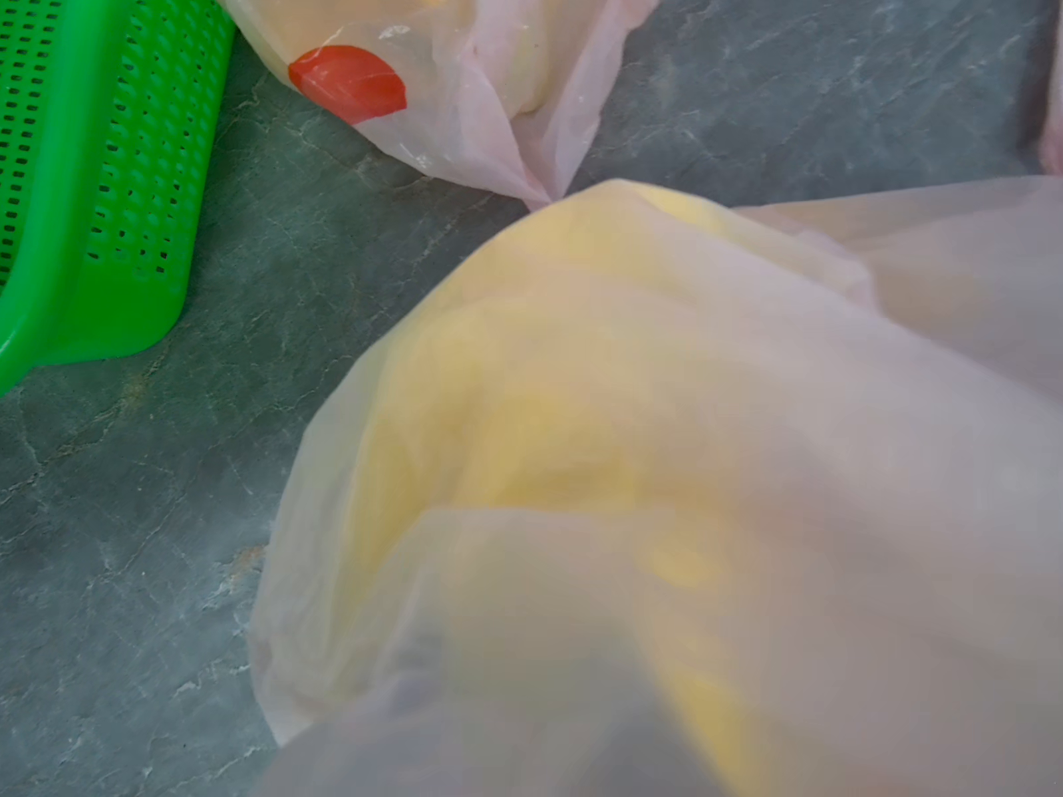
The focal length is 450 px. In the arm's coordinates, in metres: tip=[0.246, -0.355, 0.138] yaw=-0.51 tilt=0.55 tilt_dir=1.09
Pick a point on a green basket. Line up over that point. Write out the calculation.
Green basket: pixel (90, 224)
Spot straight below the gripper: (516, 524)
Offset right in the image ~ -0.132 m
Offset up in the image ~ 0.104 m
Image right, in the arm's axes = (cos(yaw), sin(yaw)) = (cos(-0.51), sin(-0.51)) = (0.873, -0.488)
Image up, in the arm's axes = (-sin(yaw), cos(yaw)) = (0.488, 0.873)
Move = offset right * image right + offset up * image up = -0.132 * (0.873, -0.488) + 0.104 * (0.488, 0.873) = (-0.064, 0.155) m
New position = tip + move = (0.246, -0.355) + (-0.064, 0.155) = (0.182, -0.200) m
Distance to move = sqrt((-0.064)**2 + 0.155**2) = 0.168 m
Lined up to begin with (within 0.02 m)? 0.168 >= 0.02, so no
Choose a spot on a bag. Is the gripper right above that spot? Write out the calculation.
Bag: pixel (471, 86)
Spot straight below the gripper: (516, 524)
Offset right in the image ~ -0.014 m
Offset up in the image ~ 0.157 m
Image right, in the arm's axes = (cos(yaw), sin(yaw)) = (cos(-0.51), sin(-0.51)) = (0.873, -0.488)
Image up, in the arm's axes = (-sin(yaw), cos(yaw)) = (0.488, 0.873)
Move = offset right * image right + offset up * image up = -0.014 * (0.873, -0.488) + 0.157 * (0.488, 0.873) = (0.064, 0.144) m
New position = tip + move = (0.246, -0.355) + (0.064, 0.144) = (0.310, -0.211) m
Distance to move = sqrt(0.064**2 + 0.144**2) = 0.158 m
Lined up (within 0.02 m)? 0.158 >= 0.02, so no
